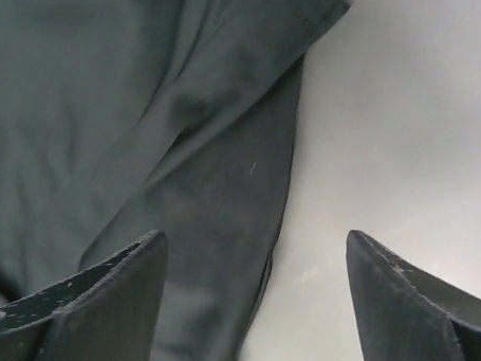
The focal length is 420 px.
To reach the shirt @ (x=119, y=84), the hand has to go left.
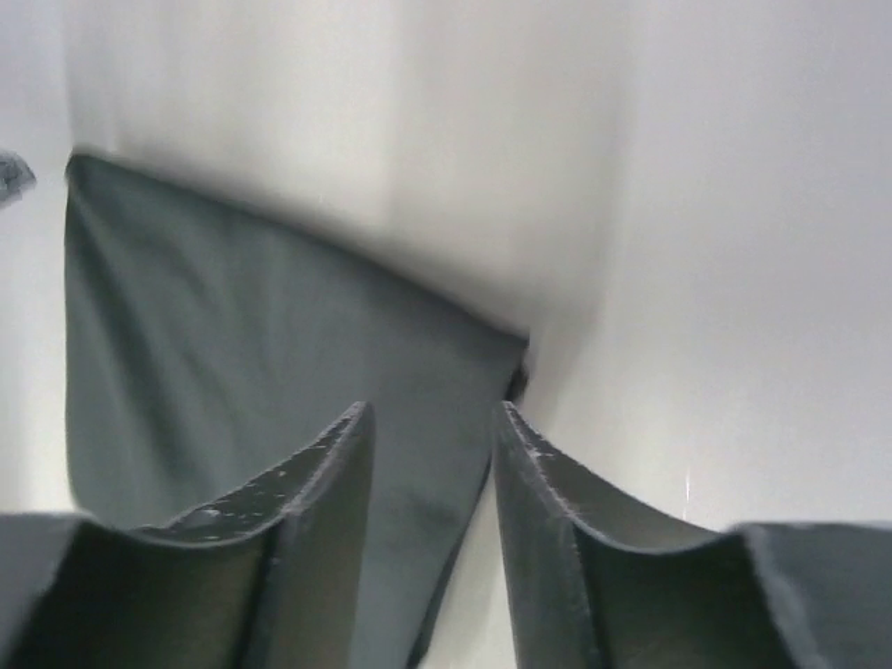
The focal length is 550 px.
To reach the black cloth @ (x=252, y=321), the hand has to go left.
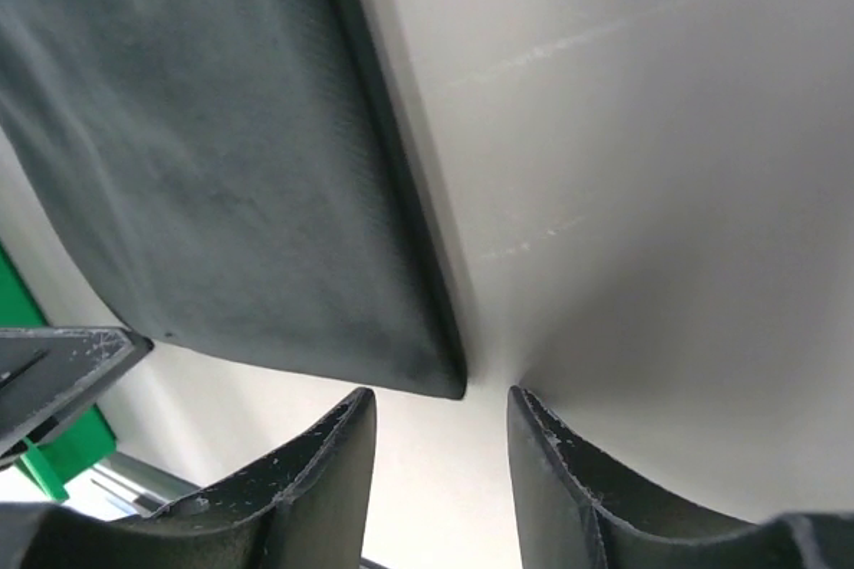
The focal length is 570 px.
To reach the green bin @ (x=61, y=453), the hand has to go left.
